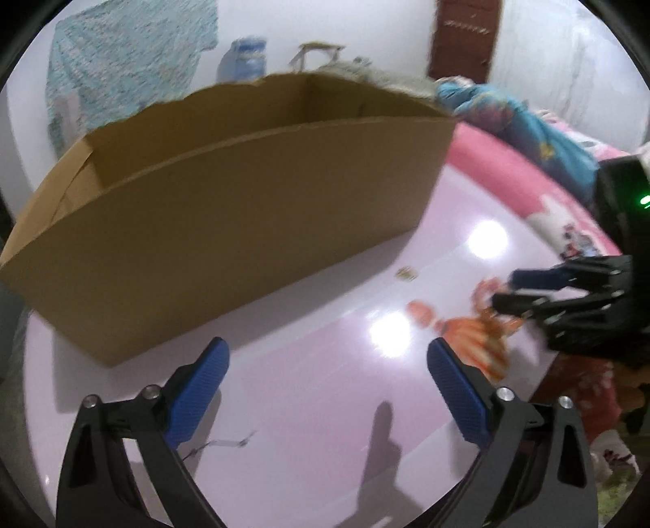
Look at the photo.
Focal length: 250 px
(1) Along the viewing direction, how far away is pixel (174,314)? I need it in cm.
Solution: 12.5
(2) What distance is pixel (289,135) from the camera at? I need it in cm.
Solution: 8.7
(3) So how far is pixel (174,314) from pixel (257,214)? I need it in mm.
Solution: 78
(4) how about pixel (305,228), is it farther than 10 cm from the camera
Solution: Yes.
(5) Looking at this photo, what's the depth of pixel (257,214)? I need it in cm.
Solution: 11.0
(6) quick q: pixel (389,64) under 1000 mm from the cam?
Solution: No.
